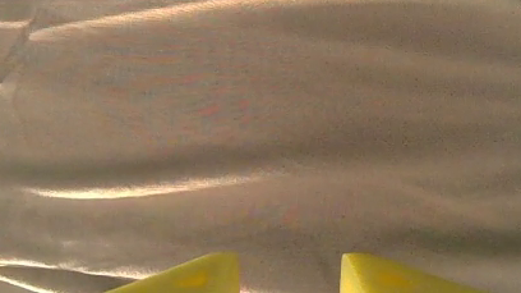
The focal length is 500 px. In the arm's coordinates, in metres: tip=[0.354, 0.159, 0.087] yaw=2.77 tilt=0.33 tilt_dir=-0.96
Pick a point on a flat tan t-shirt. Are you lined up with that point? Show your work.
Flat tan t-shirt: pixel (293, 99)
Going straight down, the gripper lands at: (351, 137)
Error right in the picture ≈ -0.020 m
Error up in the picture ≈ 0.012 m
Picture right, in the arm's axes = (cos(yaw), sin(yaw)) = (cos(2.77), sin(2.77)) = (-0.932, 0.363)
Picture up, in the arm's axes = (-sin(yaw), cos(yaw)) = (-0.363, -0.932)
Move = error right × picture right + error up × picture up = -0.020 × (-0.932, 0.363) + 0.012 × (-0.363, -0.932) = (0.014, -0.018) m
Goal = tip + move = (0.354, 0.159) + (0.014, -0.018) = (0.368, 0.141) m
Length of the move = √(0.014² + (-0.018)²) = 0.023 m
Lined up (within 0.02 m)? 0.023 ≥ 0.02, so no
